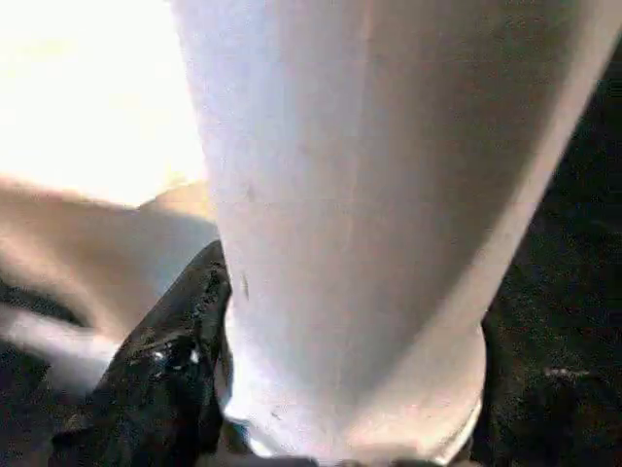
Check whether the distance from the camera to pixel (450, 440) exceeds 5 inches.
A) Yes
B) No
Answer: B
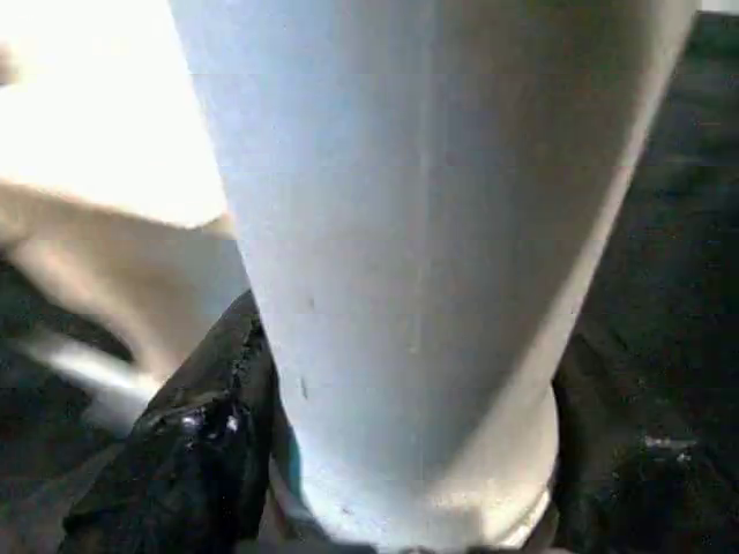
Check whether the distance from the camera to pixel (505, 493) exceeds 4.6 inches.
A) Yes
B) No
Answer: B
